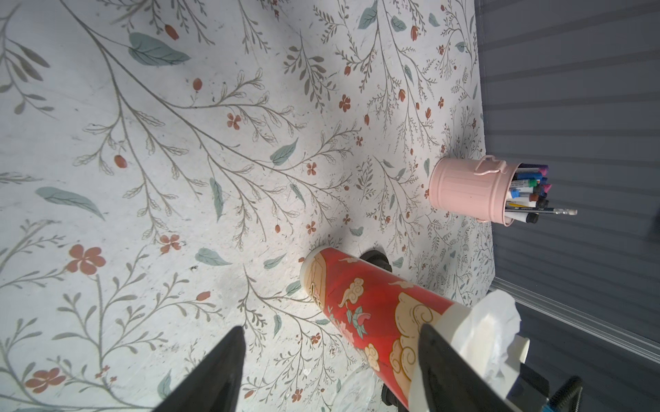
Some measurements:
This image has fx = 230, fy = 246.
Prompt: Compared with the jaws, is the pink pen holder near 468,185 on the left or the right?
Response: Right

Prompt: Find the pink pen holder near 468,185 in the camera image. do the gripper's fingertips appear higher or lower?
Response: Lower

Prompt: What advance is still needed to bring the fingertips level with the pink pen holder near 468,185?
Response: 0.274 m

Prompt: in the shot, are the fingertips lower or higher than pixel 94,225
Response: Lower

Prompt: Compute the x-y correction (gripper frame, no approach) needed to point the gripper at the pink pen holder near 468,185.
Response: Right by 0.219 m; down by 0.048 m

